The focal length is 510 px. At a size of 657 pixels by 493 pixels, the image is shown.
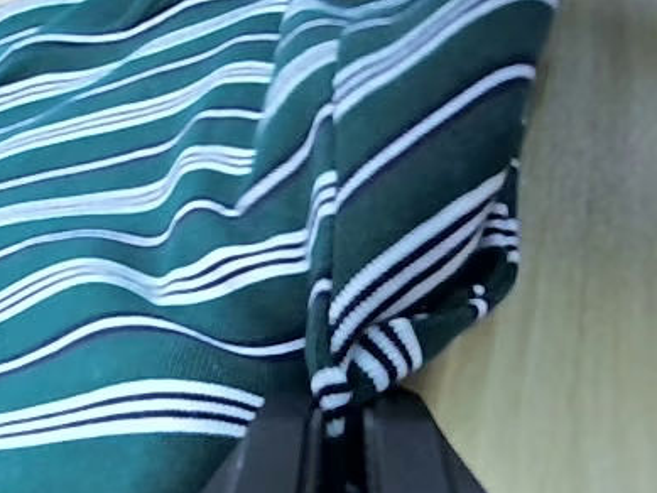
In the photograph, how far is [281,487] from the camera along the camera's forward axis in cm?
6.1

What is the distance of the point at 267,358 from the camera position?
9.9 cm

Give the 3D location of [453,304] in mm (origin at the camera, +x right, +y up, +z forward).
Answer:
(24, -11, 97)

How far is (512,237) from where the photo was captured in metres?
0.118

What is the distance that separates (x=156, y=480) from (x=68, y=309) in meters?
0.053

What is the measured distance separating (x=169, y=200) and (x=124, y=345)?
48 mm

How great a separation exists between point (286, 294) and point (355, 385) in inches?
1.20

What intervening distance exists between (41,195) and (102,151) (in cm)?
2.3

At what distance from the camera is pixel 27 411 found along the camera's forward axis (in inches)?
4.18

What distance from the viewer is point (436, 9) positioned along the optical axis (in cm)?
11.2

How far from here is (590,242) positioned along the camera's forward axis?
11.9 centimetres

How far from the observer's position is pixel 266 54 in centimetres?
17.2

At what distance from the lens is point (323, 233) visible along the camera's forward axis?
0.093 metres

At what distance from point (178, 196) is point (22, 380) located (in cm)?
5.9

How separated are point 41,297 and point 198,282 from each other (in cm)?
4.3

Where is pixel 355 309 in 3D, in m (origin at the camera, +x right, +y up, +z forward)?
(0.005, -0.011, 0.086)

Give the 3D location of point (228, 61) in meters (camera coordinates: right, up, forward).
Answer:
(-0.032, 0.058, 0.179)

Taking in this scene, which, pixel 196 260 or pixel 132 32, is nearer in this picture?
pixel 196 260

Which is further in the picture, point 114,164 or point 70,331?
point 114,164

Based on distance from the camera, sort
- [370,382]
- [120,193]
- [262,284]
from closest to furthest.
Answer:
[370,382] < [262,284] < [120,193]

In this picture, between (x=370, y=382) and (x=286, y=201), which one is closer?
(x=370, y=382)

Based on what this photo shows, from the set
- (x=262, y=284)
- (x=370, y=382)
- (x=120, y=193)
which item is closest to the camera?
(x=370, y=382)

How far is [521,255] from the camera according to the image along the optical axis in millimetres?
119
